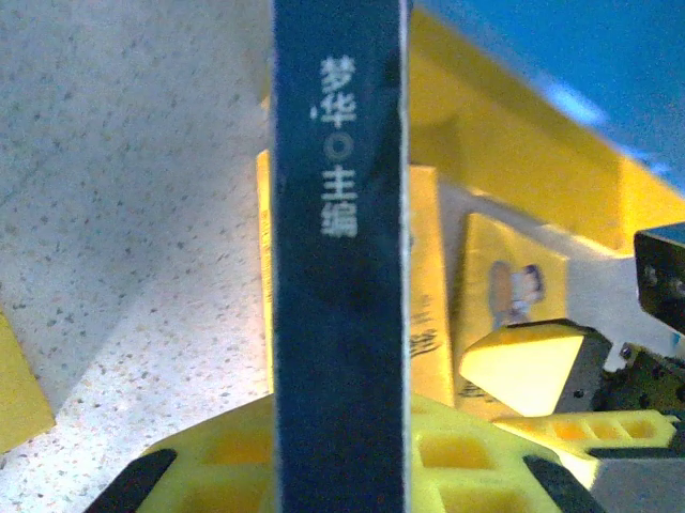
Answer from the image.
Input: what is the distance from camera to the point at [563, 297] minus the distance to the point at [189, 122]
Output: 6.9 inches
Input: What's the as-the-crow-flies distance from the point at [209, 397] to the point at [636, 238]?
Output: 9.4 inches
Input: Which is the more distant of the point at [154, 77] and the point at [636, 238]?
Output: The point at [154, 77]
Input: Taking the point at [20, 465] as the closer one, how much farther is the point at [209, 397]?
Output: 2.0 inches
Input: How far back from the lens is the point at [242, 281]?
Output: 10.3 inches
